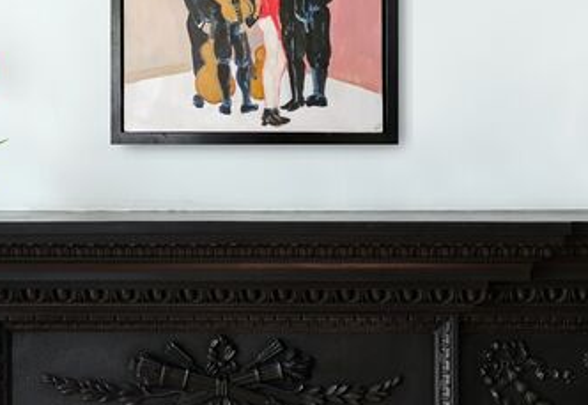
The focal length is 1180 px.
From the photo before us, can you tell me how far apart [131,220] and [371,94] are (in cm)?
59

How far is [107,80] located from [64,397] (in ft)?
1.98

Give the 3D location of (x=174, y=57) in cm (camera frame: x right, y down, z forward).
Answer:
(-23, -27, 222)

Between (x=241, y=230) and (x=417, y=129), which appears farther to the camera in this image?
(x=417, y=129)

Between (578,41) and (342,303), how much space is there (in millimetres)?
697

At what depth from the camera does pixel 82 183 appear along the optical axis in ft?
7.32

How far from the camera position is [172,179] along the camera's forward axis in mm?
2235

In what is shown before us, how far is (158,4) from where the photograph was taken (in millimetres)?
2212

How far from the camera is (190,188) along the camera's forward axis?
7.33 feet

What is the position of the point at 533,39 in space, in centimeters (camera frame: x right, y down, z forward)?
(45, -31, 221)

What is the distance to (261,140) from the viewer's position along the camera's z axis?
2216mm

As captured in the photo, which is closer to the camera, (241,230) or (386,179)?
(241,230)

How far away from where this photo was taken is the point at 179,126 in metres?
2.22

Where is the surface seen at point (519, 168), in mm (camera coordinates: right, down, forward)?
(426, -64, 2211)

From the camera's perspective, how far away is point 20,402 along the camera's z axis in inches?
79.6

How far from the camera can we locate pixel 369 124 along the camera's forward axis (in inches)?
87.1

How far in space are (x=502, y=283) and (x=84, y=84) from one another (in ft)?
2.87

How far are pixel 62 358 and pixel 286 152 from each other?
56cm

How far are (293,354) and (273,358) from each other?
1.3 inches

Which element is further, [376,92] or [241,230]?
[376,92]

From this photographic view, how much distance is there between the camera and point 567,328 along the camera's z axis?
200 centimetres
